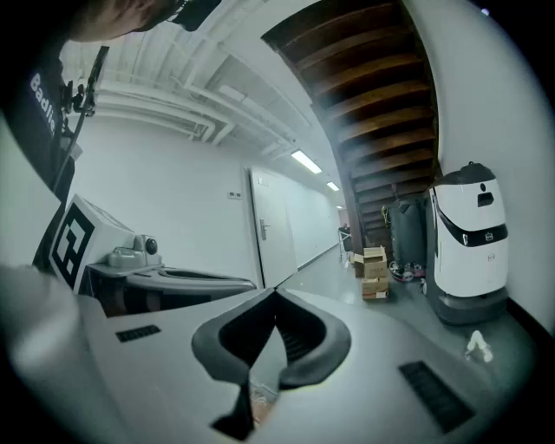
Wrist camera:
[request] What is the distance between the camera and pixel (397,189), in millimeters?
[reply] 1369 mm
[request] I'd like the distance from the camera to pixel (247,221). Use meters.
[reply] 1.860 m
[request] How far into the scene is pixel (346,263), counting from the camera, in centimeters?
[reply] 270.2 cm
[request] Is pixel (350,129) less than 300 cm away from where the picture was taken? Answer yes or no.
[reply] yes
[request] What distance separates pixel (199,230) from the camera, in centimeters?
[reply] 129.9 cm
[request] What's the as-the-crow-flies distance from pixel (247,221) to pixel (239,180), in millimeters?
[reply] 623 mm
